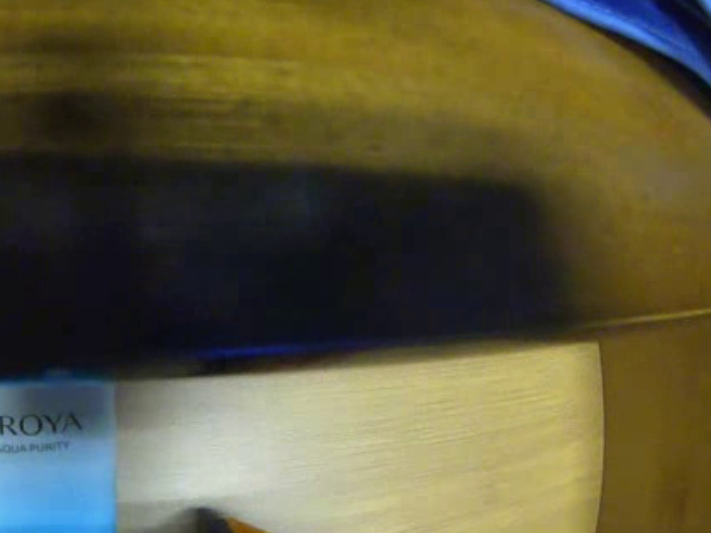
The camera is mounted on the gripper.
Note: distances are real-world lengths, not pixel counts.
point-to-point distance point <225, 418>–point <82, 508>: 0.057 m
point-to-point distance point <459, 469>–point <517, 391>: 0.041 m
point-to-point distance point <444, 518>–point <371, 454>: 0.045 m
